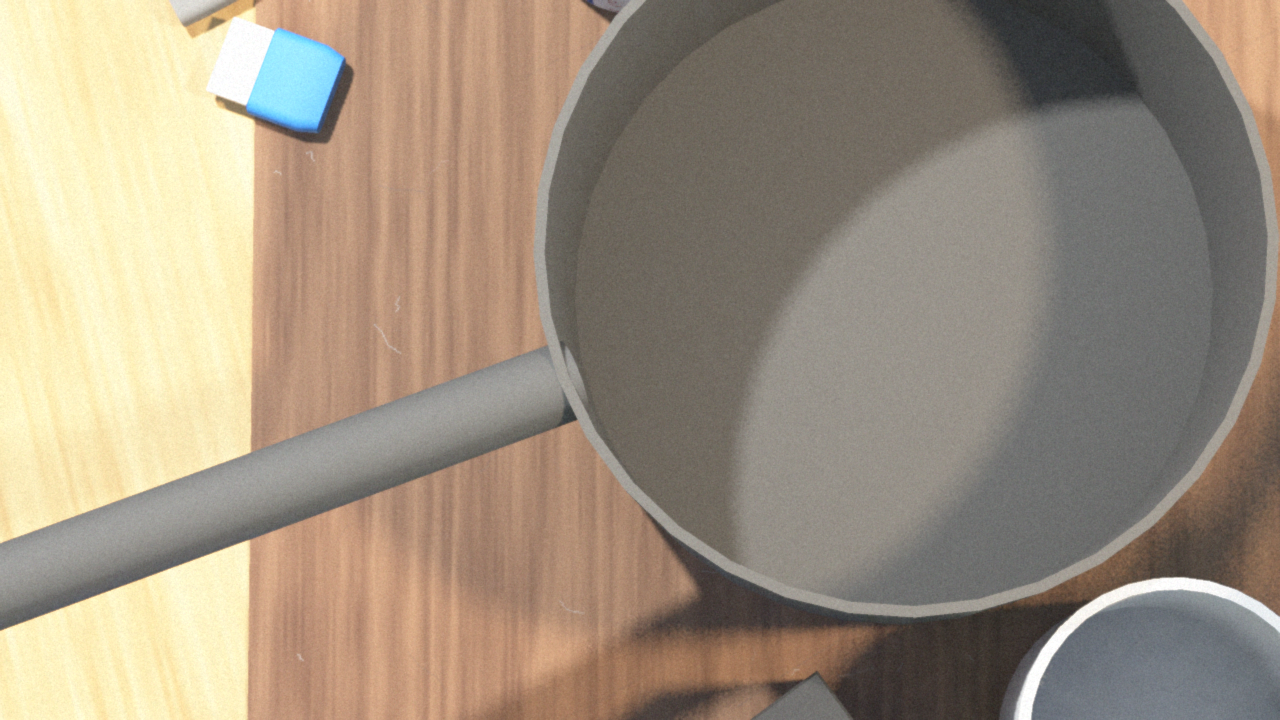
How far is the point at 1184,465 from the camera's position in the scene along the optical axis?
1.141 metres

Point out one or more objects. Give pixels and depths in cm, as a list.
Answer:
- plug (277, 75): 123.4 cm

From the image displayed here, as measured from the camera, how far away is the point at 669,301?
4.036ft

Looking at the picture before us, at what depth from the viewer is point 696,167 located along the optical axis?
1234 millimetres

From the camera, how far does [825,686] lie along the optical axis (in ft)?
3.755

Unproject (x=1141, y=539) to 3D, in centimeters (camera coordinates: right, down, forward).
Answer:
(14.7, 5.3, 122.2)

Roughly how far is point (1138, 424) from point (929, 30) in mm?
132

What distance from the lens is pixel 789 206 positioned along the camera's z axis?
4.042 feet

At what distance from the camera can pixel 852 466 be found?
4.013 ft

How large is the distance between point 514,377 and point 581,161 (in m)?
0.091

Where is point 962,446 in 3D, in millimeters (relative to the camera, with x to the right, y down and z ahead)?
(95, 25, 1223)

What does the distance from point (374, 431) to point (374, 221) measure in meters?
0.145

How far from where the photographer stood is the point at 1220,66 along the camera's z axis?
1120 millimetres

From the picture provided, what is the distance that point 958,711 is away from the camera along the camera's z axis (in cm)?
121.9
